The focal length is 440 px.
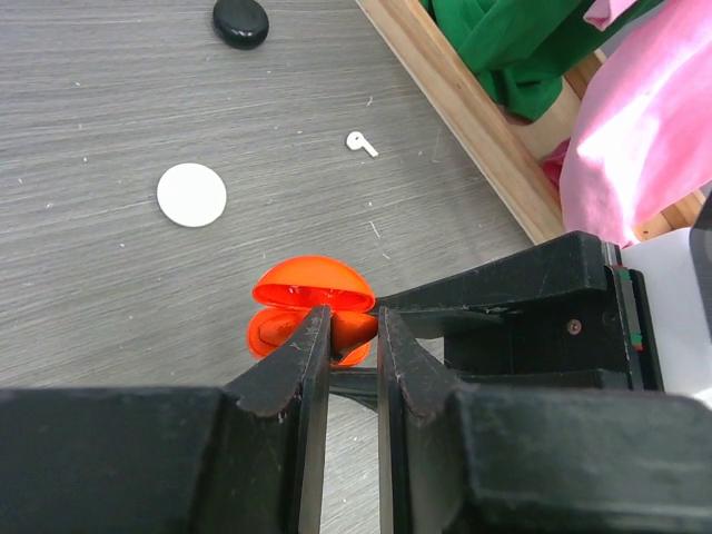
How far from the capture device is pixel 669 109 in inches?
15.23

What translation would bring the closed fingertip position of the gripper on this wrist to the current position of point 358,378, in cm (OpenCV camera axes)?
(0.3, 2.7, 2.5)

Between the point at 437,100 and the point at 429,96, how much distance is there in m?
0.010

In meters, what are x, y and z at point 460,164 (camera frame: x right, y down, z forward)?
(0.110, -0.110, 0.461)

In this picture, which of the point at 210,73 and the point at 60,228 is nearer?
the point at 60,228

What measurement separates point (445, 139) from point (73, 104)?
337mm

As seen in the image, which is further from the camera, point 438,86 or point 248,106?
point 438,86

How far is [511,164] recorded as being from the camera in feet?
1.436

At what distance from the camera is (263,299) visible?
0.550ft

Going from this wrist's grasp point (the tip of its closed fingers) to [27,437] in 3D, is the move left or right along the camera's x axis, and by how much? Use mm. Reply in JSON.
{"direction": "left", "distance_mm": 22}

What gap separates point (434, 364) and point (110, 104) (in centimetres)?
34.9

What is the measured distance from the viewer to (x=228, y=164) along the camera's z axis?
359mm

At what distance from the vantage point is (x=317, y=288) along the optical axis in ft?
0.532

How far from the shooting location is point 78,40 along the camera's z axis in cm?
33.7

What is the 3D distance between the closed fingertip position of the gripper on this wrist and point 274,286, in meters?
0.032

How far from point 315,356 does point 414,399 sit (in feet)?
0.109

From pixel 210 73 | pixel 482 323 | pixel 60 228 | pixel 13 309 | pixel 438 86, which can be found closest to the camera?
pixel 482 323

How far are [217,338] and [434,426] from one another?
30.0 cm

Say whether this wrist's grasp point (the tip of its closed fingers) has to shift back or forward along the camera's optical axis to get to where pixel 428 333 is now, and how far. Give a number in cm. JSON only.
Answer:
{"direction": "forward", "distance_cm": 5.8}

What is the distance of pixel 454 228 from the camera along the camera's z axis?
17.13 inches

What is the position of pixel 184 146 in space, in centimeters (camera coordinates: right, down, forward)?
(-13.9, -9.8, 34.8)

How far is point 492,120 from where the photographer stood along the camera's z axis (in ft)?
1.395

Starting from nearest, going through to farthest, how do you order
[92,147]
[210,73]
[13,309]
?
[13,309] < [92,147] < [210,73]

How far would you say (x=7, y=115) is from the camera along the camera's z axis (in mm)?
304

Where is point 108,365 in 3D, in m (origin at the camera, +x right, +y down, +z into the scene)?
(-0.166, 0.065, 0.289)

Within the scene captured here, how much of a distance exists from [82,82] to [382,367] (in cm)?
35.6
